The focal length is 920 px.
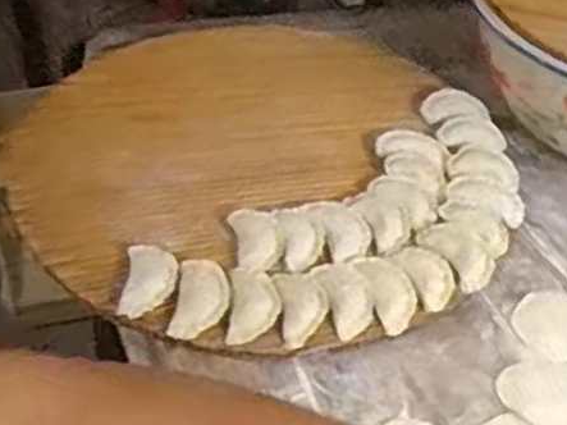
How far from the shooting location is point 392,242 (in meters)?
0.740

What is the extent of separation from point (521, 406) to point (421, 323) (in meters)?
0.096

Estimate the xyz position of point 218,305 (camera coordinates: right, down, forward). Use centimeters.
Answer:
(-4.7, 6.7, 67.3)

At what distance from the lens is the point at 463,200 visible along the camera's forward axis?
781 millimetres

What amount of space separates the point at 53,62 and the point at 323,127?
14.49 inches

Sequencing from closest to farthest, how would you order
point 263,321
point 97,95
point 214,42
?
point 263,321 < point 97,95 < point 214,42

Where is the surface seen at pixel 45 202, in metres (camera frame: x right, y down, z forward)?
(-0.198, -0.008, 0.774)

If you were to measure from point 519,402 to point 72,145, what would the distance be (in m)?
0.440

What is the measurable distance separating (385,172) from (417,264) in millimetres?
124

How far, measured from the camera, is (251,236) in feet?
2.427

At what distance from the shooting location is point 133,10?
1.022 meters

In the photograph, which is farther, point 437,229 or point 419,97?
point 419,97

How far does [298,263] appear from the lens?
2.367 feet

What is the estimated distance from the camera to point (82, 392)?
38.2 cm

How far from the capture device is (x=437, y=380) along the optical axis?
2.220 ft

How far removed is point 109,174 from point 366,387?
297 mm

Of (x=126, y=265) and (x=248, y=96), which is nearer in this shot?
(x=126, y=265)

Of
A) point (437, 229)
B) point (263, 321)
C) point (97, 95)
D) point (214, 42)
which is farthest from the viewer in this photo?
point (214, 42)

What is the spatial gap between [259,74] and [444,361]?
0.379 m

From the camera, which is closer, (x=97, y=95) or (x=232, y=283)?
(x=232, y=283)

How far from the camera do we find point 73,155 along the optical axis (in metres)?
0.814

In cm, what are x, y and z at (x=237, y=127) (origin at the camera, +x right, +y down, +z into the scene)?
(-4.3, -8.0, 85.8)

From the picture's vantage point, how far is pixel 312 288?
2.293 ft
